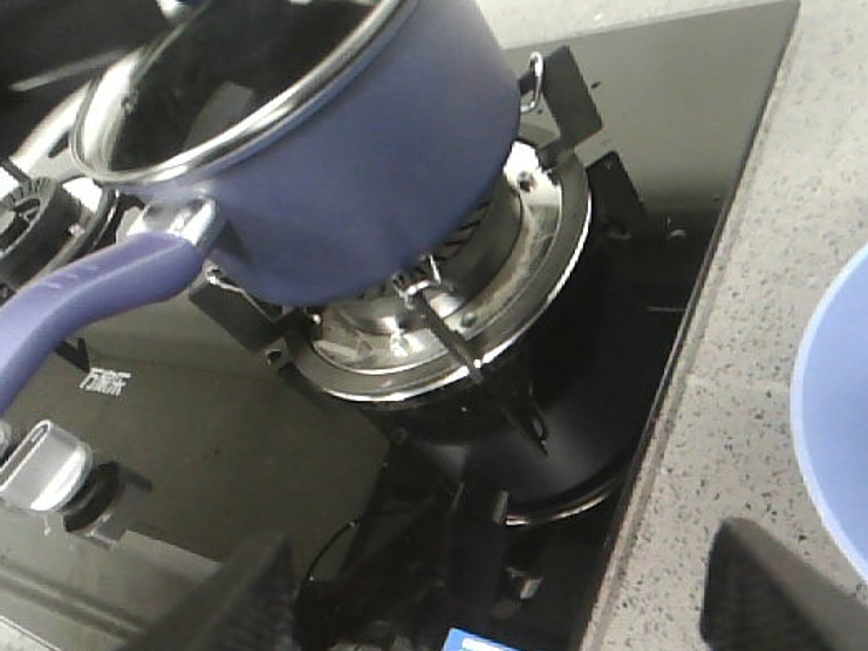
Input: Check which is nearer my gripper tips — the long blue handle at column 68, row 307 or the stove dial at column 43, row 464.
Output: the long blue handle
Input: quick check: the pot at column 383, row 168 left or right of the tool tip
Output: left
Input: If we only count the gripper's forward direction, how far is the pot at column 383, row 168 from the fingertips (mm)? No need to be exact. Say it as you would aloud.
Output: two hundred millimetres
